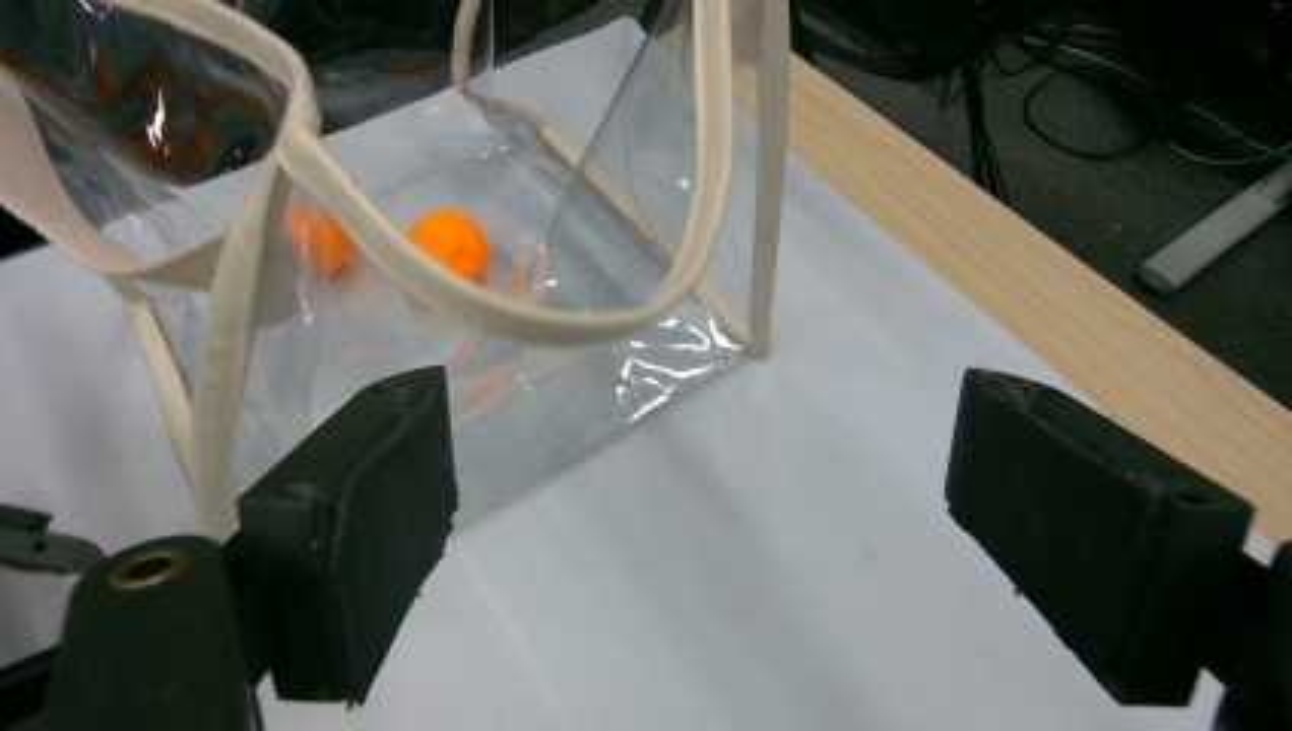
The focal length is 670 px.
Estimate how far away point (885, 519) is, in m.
0.285
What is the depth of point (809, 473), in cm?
29.6
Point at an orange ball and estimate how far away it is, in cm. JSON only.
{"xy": [446, 233], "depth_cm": 32.1}
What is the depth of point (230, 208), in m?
0.374
